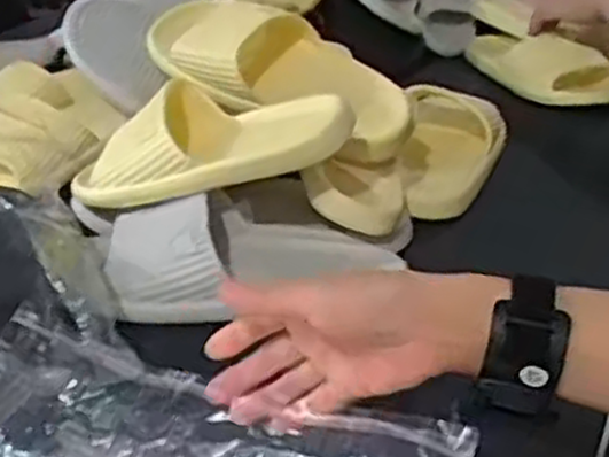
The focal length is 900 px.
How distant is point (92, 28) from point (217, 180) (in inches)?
9.14

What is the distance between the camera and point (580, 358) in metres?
0.427

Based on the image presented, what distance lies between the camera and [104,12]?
0.826 meters

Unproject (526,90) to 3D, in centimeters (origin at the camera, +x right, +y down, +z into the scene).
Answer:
(27.3, -16.9, 111.5)

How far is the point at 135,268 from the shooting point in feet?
2.216

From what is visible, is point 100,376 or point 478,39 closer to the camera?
point 100,376

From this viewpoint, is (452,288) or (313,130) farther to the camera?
(313,130)

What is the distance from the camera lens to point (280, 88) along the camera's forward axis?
778 millimetres

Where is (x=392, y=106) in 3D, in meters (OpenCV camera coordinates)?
(0.075, -0.103, 0.765)

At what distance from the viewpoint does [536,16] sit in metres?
1.049

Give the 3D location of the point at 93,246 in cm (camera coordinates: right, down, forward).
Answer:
(-17.7, 1.5, 74.9)

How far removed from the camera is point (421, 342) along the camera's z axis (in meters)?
0.445

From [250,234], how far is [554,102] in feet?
1.548

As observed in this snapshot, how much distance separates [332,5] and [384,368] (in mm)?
756

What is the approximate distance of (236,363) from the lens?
514mm

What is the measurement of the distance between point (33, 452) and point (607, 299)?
1.001ft

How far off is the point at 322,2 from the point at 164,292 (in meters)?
0.585

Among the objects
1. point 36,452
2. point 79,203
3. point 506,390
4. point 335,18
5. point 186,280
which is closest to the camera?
point 506,390

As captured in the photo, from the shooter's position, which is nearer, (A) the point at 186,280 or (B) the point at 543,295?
(B) the point at 543,295

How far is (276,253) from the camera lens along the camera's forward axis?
0.735 meters

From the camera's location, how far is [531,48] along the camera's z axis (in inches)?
42.81

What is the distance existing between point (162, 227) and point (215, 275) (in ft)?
0.203

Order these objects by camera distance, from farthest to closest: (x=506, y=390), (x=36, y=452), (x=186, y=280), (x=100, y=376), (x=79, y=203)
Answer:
(x=79, y=203)
(x=186, y=280)
(x=100, y=376)
(x=36, y=452)
(x=506, y=390)
